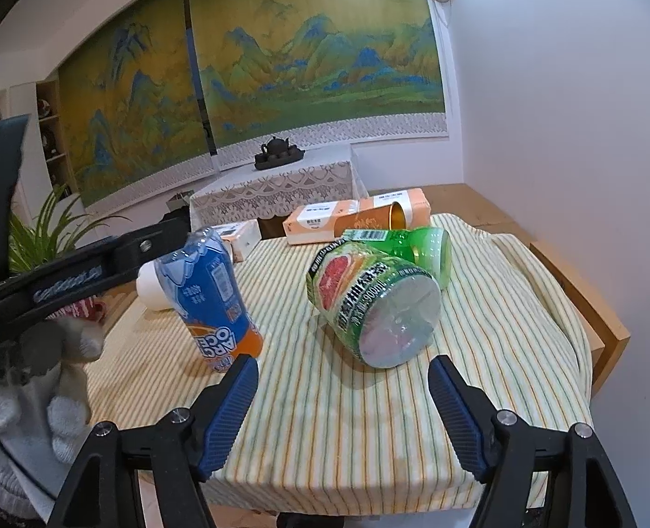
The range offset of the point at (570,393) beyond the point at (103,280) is 1.9 inches.
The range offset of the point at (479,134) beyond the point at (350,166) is 10.5 inches.
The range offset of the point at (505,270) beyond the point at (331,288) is 3.9 inches.
